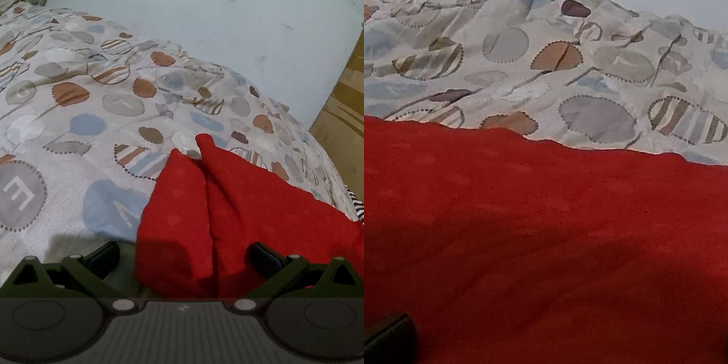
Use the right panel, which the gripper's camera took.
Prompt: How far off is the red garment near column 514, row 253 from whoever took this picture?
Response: 190 mm

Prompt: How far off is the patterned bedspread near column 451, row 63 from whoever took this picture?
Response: 554 mm

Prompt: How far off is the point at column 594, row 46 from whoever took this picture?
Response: 563 mm

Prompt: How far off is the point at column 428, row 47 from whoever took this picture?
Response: 592 mm

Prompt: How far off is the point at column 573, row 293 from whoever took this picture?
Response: 167 mm

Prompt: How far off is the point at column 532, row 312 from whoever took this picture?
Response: 158 mm

